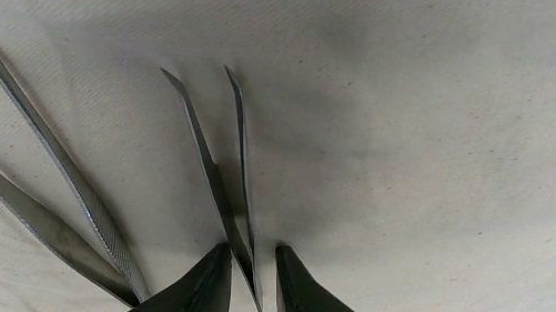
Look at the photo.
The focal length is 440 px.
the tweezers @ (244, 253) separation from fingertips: 0.3 in
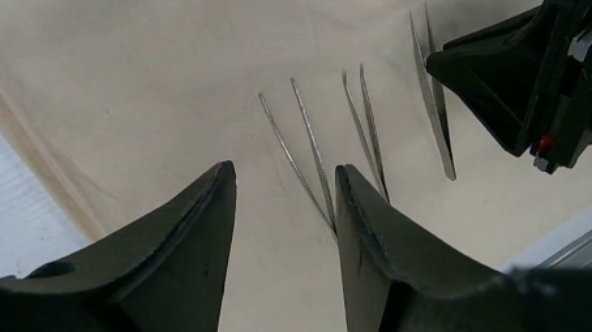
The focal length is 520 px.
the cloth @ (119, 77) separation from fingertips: 5.8 in
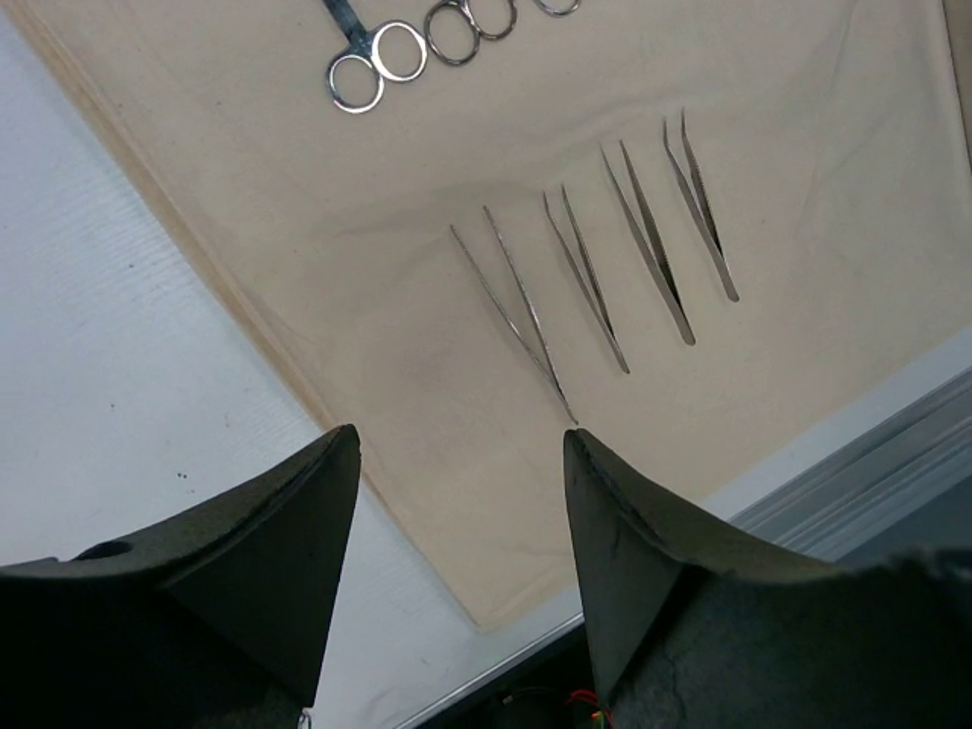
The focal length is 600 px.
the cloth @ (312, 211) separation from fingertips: 7.9 in
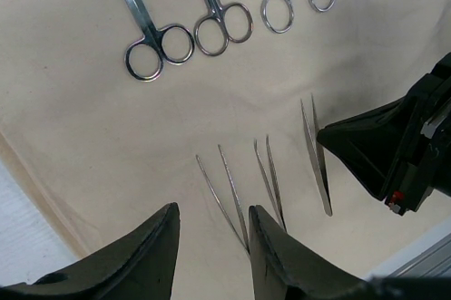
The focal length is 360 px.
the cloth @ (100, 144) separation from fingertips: 5.7 in
